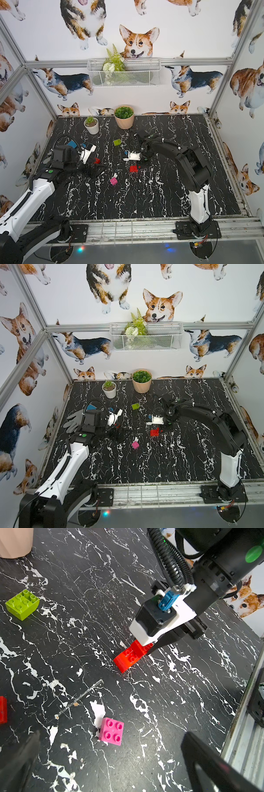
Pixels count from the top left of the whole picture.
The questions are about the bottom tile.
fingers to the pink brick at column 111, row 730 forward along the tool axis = 94mm
